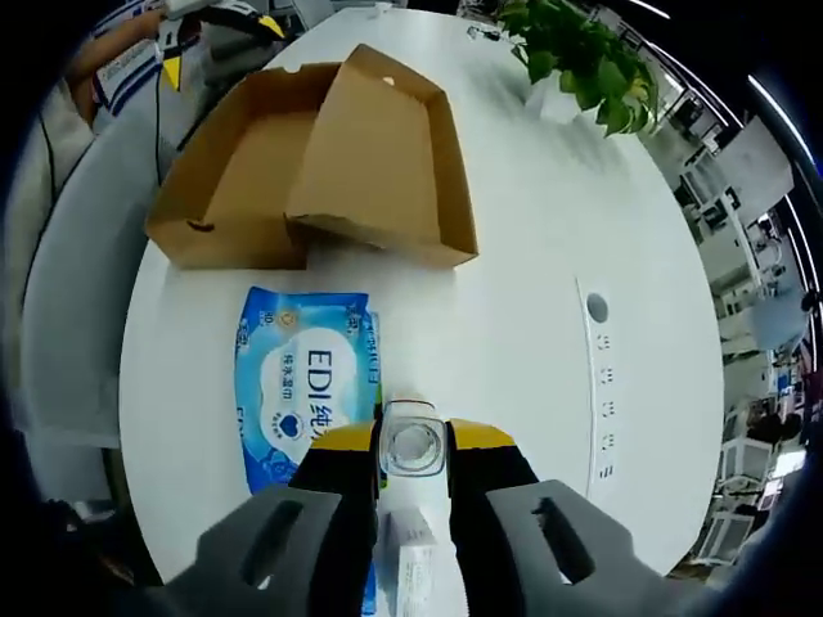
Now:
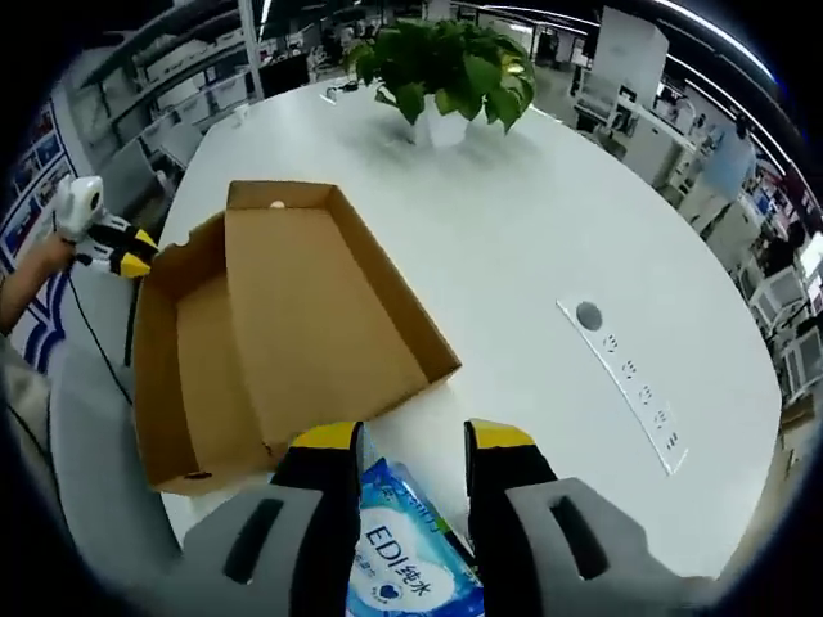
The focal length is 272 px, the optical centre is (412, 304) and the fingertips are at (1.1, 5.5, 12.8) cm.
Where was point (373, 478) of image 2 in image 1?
[350, 302]
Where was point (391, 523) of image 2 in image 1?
[338, 354]
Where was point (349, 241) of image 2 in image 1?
[434, 137]
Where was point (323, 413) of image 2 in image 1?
[348, 211]
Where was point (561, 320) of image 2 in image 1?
[572, 294]
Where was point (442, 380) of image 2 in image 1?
[454, 258]
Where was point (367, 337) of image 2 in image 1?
[411, 195]
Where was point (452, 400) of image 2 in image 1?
[451, 285]
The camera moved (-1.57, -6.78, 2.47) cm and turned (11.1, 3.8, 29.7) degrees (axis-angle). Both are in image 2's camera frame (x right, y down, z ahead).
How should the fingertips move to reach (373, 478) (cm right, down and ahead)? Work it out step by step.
Same point in image 1: (350, 302)
Lens distortion: too large to triangulate
Depth by eye ≈ 17.4 cm
Right of the camera ≈ -3.0 cm
Down from the camera ≈ 13.3 cm
From the fingertips = (right, down, depth) - fingertips = (-3.0, 13.3, 17.4) - (1.1, 5.5, 12.8) = (-4.1, 7.8, 4.6) cm
Between the fingers? no
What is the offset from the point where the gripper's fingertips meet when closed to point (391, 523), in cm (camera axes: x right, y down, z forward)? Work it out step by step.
Same point in image 1: (338, 354)
Lens distortion: too large to triangulate
Depth by eye ≈ 15.4 cm
Right of the camera ≈ -1.6 cm
Down from the camera ≈ 16.5 cm
From the fingertips = (right, down, depth) - fingertips = (-1.6, 16.5, 15.4) - (1.1, 5.5, 12.8) = (-2.7, 11.0, 2.6) cm
Between the fingers? no
